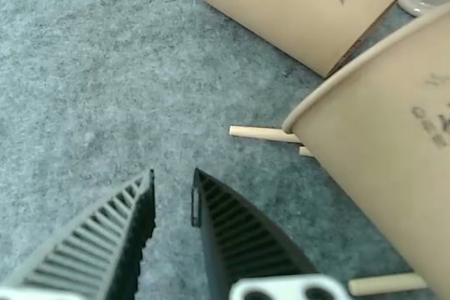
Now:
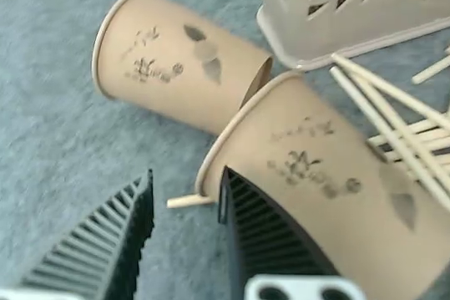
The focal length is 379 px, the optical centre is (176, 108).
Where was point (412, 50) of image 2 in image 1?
out of view
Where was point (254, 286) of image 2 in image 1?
on the gripper
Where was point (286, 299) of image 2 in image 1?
on the gripper
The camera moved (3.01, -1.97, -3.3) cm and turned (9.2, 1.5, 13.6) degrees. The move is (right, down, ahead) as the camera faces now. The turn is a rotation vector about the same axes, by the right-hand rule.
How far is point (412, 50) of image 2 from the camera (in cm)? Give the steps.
In image 1: out of view, so can't triangulate
Estimated depth ≈ 23.6 cm
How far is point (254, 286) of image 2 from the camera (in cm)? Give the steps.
In image 1: it moves with the camera, so can't triangulate
Estimated depth ≈ 7.6 cm
